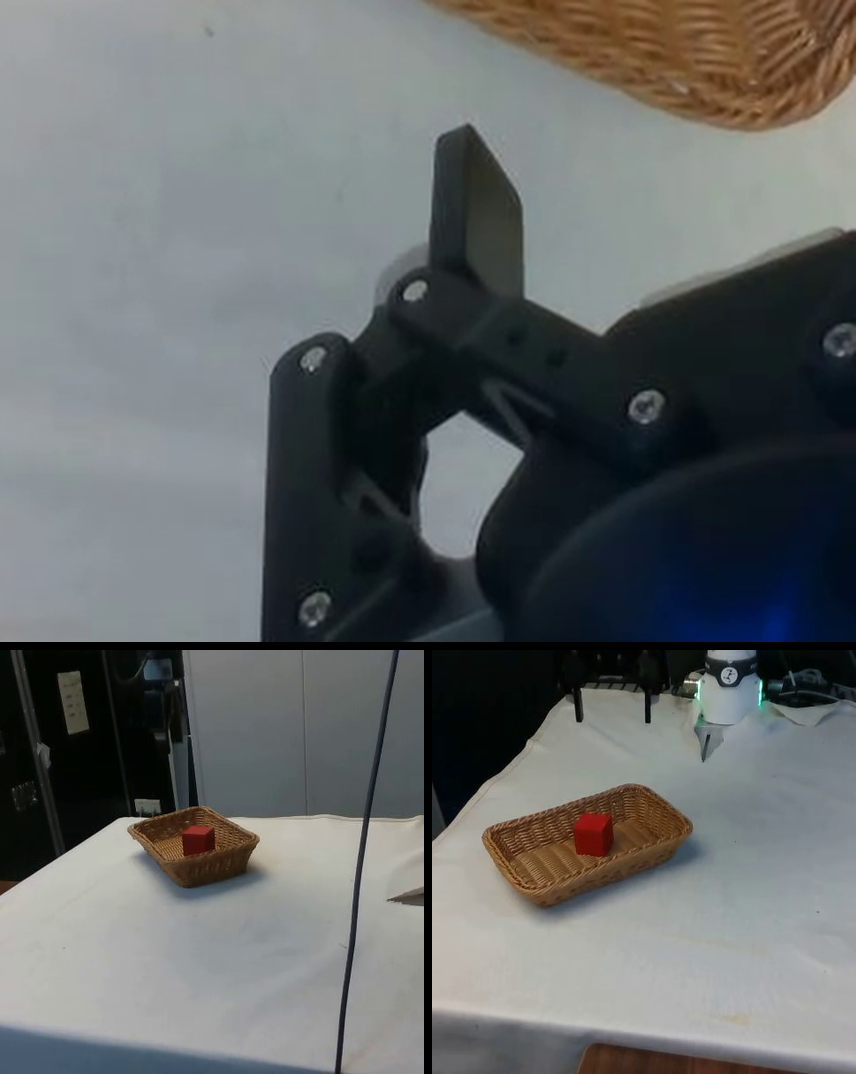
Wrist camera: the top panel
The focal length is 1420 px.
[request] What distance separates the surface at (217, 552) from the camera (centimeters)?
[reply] The surface at (217, 552) sits about 71.1 cm away.
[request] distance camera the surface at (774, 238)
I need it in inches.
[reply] I'd estimate 22.5 in.
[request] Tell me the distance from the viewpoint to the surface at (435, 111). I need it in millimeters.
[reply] About 533 mm from the camera.
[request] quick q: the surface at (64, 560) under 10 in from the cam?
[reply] no
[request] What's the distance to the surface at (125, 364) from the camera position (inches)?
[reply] Somewhere near 24.6 in.
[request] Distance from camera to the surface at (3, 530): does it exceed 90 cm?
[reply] no
